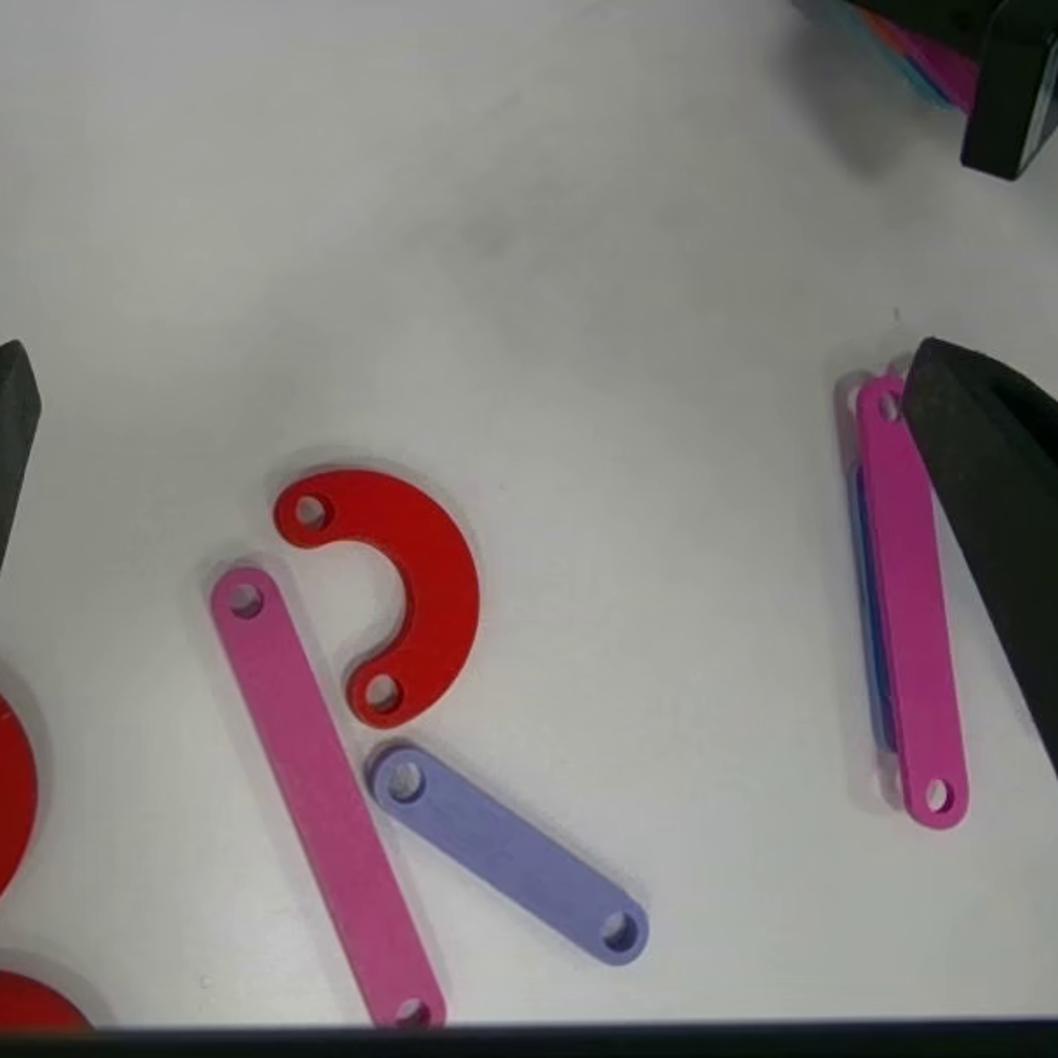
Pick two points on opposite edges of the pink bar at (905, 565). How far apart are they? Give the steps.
Actual span ≈ 13.0 cm
Opposite edges: (882, 378), (938, 827)
Apparent span = √((938 - 882)² + (827 - 378)²) = 452 px
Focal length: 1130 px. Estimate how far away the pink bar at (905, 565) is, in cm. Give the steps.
Depth = focal length · actual span / apparent span = 1130 · 13.0 / 452 = 32.5 cm
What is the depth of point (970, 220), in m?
0.362
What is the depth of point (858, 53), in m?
0.362
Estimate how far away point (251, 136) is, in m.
0.312
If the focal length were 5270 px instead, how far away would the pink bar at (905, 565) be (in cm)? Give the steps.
Depth = focal length · actual span / apparent span = 5270 · 13.0 / 452 = 151.6 cm
